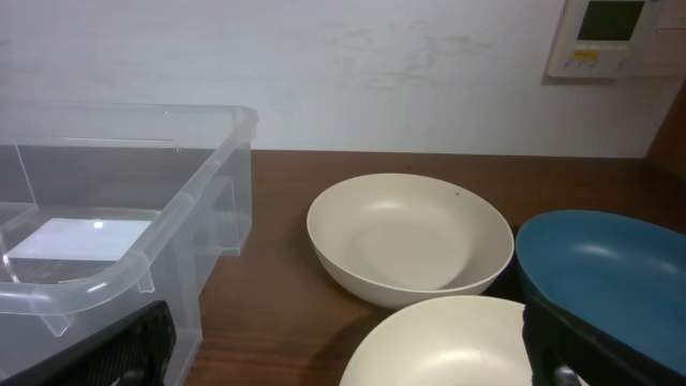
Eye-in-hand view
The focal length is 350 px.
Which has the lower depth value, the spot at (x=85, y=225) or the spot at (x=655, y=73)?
The spot at (x=85, y=225)
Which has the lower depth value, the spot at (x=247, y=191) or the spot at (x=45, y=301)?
The spot at (x=45, y=301)
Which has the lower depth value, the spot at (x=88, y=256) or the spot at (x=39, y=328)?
The spot at (x=39, y=328)
